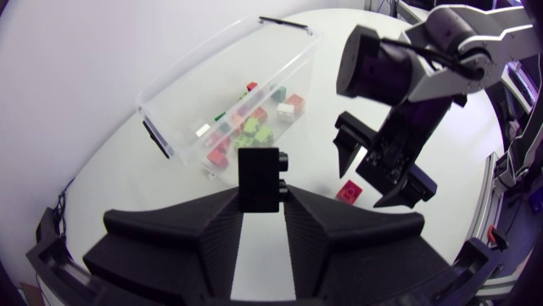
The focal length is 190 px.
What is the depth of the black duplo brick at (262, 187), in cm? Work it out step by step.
Physical size ≈ 3.4 cm
Edges: (262, 147), (263, 212)
Size in pixels = √((263 − 262)² + (212 − 147)²) = 65 px
Distance from the camera = focal length × physical size ÷ size in pixels = 190 × 3.4 ÷ 65 = 9.9 cm
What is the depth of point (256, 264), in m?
0.26
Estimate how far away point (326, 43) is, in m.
0.54
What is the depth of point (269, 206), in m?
0.10
